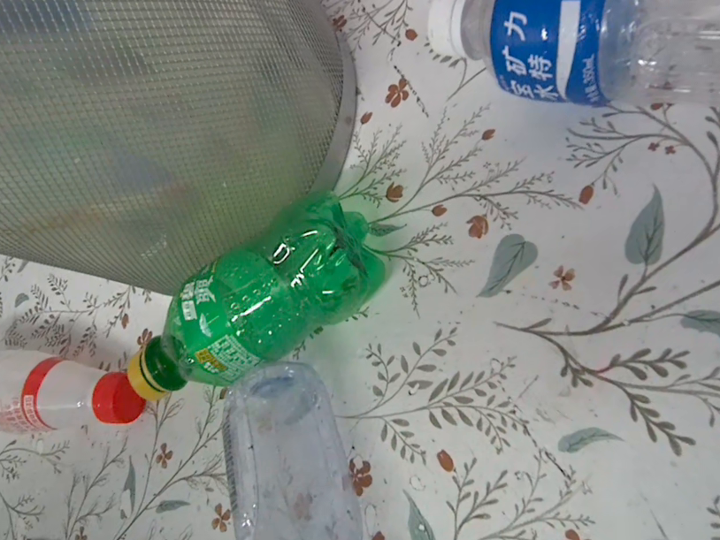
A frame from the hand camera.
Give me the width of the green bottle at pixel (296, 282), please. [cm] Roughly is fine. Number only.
6
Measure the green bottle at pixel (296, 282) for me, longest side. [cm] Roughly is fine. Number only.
16
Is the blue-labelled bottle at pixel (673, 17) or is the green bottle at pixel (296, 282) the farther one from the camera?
green bottle
